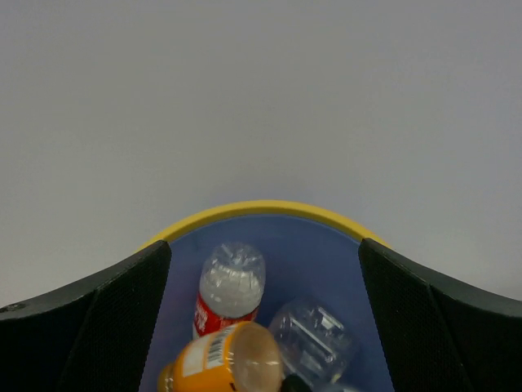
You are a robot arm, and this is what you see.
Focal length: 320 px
Along the approach direction, how far is the red-labelled bottle located at (x=228, y=296) past the fingertips? Round it. Say it as you would aloud.
Answer:
three centimetres
How far off is the binned orange bottle located at (x=219, y=360) from the hand's fingertips? Round it. Say it as you would aloud.
Answer:
eleven centimetres
Is the red-labelled bottle located at (x=228, y=296) leftwards compared to the claw? Answer yes or no.
Answer:
yes
